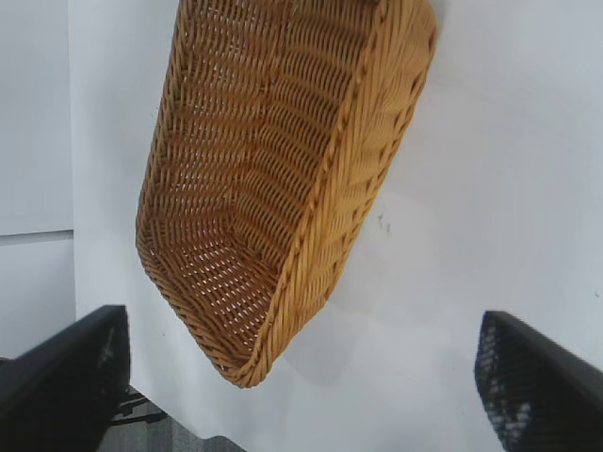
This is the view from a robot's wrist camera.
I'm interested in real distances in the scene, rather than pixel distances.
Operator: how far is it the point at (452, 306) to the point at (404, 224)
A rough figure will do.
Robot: About 6 centimeters.
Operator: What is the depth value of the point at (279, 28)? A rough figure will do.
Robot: About 36 centimeters.
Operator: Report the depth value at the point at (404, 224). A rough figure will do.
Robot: About 31 centimeters.
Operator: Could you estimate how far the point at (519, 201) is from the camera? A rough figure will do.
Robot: About 26 centimeters.
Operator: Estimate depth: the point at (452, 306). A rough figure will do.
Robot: About 29 centimeters.
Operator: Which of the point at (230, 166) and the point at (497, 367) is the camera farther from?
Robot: The point at (230, 166).
